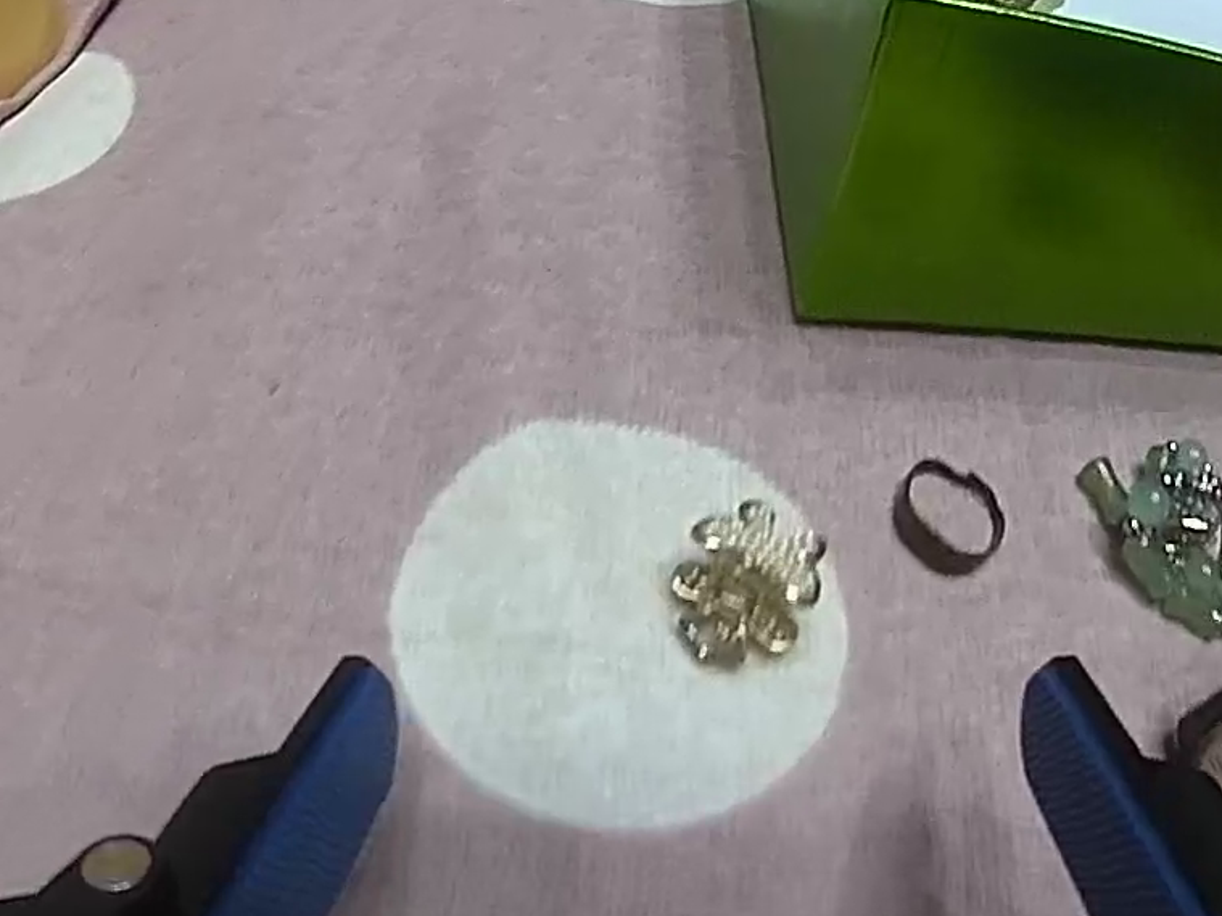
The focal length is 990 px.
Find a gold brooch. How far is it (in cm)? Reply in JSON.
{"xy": [747, 590], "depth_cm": 15.0}
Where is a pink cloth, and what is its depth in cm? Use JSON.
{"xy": [417, 224], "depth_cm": 19.2}
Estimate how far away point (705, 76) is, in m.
0.235
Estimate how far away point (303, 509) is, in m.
0.152
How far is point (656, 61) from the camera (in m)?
0.236
